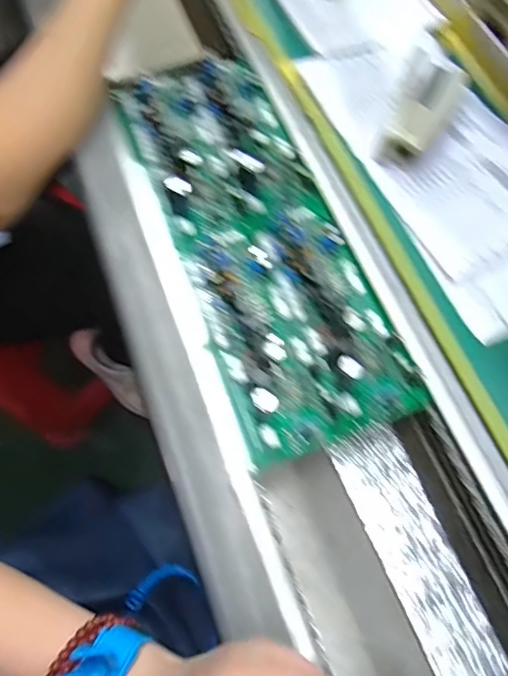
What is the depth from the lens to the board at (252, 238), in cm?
37.6
